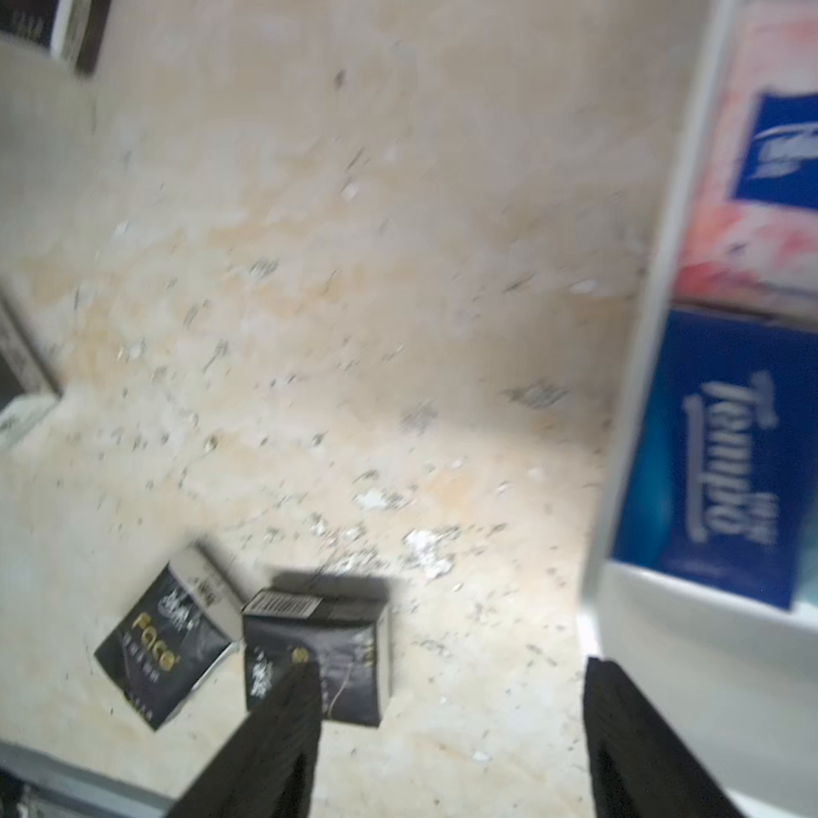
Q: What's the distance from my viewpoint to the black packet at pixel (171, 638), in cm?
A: 21.5 cm.
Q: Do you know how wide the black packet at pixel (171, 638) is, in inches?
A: 1.8 in.
